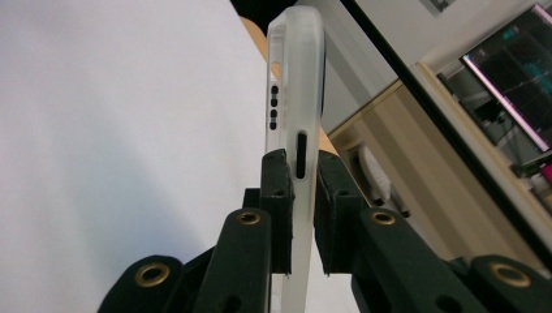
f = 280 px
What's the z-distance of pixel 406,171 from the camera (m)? I'd say 1.32 metres.
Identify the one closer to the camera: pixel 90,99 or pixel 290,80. Pixel 290,80 sits closer.
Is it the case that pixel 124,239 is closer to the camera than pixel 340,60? yes
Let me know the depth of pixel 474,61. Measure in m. Close to 1.44 metres.
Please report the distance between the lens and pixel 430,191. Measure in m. Somewhere near 1.26 metres.
